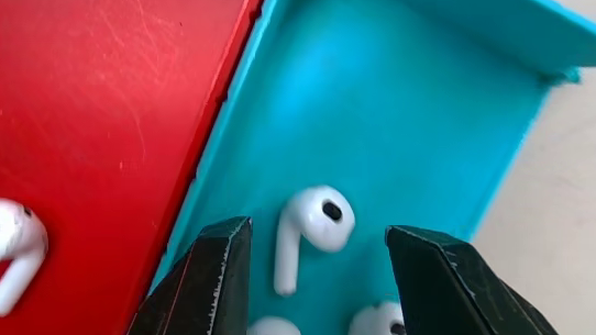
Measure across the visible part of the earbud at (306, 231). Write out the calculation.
True span ≈ 2.3 cm
Opposite edges: (275, 260), (344, 197)
Span in the image = √((344 - 275)² + (260 - 197)²) = 93 px
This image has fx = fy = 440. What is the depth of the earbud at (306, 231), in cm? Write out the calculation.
Depth = focal length · true span / span in the image = 440 · 2.3 / 93 = 10.9 cm
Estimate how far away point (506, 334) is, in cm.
6.3
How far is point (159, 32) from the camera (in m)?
0.109
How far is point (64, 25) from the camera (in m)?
0.108
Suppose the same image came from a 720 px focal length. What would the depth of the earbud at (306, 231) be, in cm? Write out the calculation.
Depth = focal length · true span / span in the image = 720 · 2.3 / 93 = 17.8 cm
